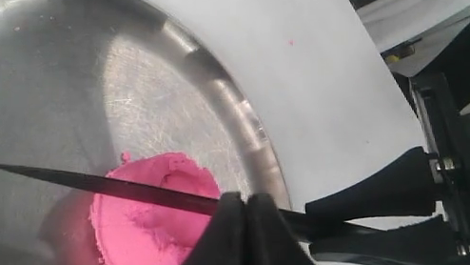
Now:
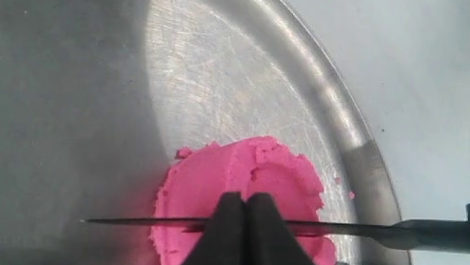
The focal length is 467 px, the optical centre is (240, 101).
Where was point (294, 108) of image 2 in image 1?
[221, 139]
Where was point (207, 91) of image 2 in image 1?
[154, 118]
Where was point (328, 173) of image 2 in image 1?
[243, 190]
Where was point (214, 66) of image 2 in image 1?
[162, 101]
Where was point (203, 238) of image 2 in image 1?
on the gripper
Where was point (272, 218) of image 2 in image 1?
on the gripper
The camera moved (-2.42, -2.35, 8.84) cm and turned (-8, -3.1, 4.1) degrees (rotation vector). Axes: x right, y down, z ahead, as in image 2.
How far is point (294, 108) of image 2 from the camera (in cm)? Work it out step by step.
In image 1: (221, 139)
Lens distortion: small
Without the rotation = (221, 139) rotated by (8, 3.1, -4.1) degrees = (247, 74)
Parallax in x = 247 - 294 = -47 px
Pixels from centre = 247 - 240 = 7 px
Depth = (focal length × move right - pixels from centre × move ahead) / parallax = (467 × (-2.42) - 7 × 8.84) / (-47) = (-1130.14 - 61.88) / (-47) = -1192.02 / (-47) = 25.4 cm
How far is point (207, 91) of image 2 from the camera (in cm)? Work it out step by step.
In image 1: (154, 118)
Lens distortion: small
Without the rotation = (154, 118) rotated by (8, 3.1, -4.1) degrees = (179, 58)
Parallax in y = 58 - 91 = -33 px
Pixels from centre = 58 - 101 = -43 px
Depth = (focal length × move down - pixels from centre × move ahead) / parallax = (467 × (-2.35) - (-43) × 8.84) / (-33) = (-1097.45 - (-380.12)) / (-33) = -717.33 / (-33) = 21.7 cm
